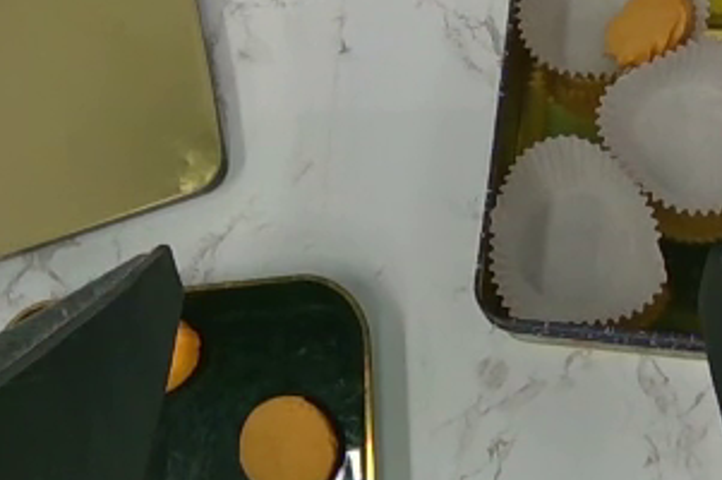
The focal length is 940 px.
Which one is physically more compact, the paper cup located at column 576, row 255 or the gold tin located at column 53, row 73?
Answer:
the paper cup
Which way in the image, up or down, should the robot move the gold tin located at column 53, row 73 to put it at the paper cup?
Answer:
down
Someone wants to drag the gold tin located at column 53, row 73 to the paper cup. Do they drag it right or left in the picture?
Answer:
right
